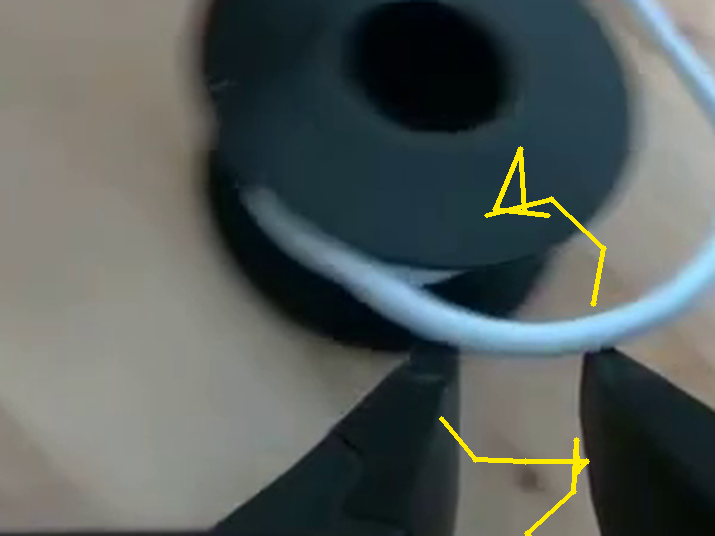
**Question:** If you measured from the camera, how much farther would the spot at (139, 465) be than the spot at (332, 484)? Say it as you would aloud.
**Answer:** six centimetres

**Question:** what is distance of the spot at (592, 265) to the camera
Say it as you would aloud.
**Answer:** fourteen centimetres

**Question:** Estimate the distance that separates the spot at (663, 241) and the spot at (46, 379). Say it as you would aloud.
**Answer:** eleven centimetres

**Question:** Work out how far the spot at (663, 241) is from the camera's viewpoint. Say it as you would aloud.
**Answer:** fifteen centimetres

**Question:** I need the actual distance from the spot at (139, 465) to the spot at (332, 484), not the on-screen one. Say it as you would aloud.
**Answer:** seven centimetres

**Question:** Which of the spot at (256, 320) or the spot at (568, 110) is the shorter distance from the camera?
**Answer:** the spot at (568, 110)

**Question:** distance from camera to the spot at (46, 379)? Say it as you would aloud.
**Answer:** thirteen centimetres

